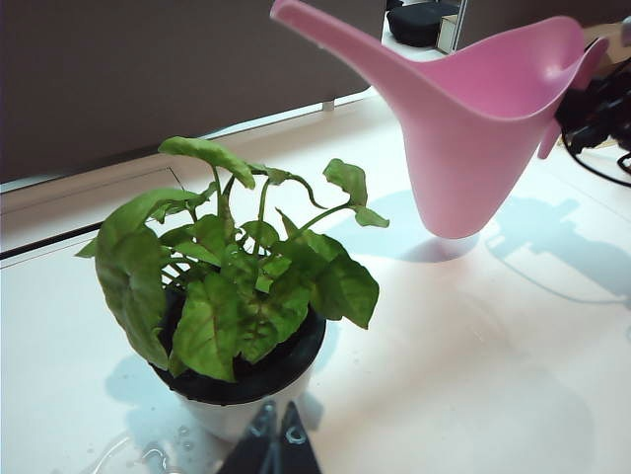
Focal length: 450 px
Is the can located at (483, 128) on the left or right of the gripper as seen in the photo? right
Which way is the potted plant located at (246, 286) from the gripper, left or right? left
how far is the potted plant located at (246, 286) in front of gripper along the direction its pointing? 5.7 inches
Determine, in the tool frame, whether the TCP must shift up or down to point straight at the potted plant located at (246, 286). down
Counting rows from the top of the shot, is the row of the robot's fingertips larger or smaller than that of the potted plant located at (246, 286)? larger
